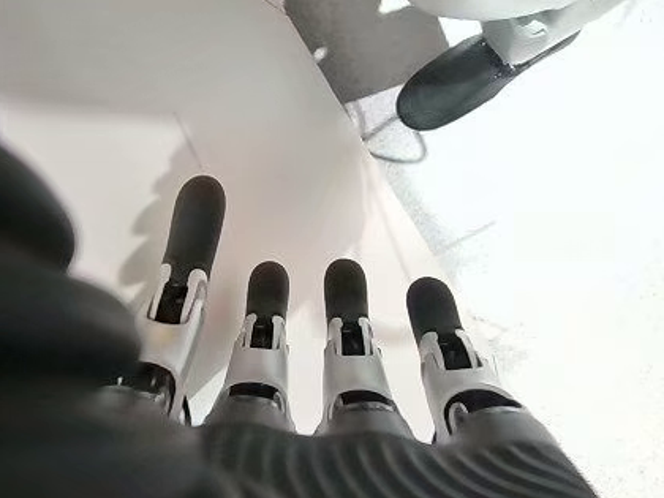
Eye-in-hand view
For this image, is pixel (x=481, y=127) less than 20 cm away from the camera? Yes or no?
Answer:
No
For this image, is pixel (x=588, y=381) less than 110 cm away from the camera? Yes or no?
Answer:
Yes
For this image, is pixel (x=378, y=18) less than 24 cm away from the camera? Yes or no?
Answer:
No
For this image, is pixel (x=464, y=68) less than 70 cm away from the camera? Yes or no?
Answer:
Yes
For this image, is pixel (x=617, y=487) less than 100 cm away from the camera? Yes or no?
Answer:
Yes
